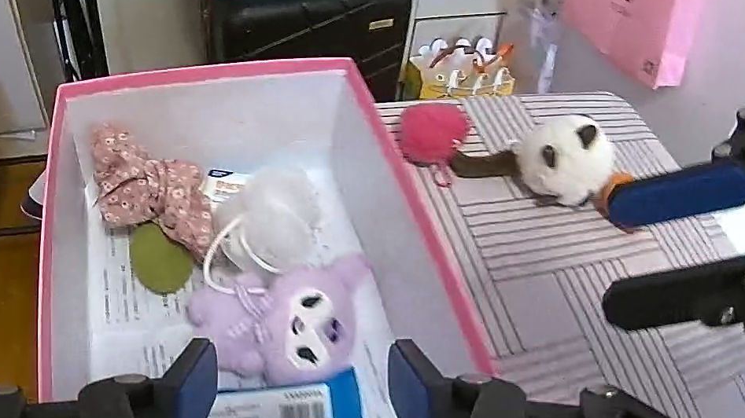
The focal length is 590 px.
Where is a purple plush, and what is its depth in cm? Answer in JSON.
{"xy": [291, 328], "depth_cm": 34.0}
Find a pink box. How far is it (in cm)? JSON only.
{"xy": [308, 112], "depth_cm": 42.9}
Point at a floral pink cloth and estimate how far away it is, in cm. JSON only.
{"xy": [138, 187], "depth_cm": 37.6}
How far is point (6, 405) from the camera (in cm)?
9.3
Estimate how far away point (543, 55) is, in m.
1.278
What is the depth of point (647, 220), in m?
0.185
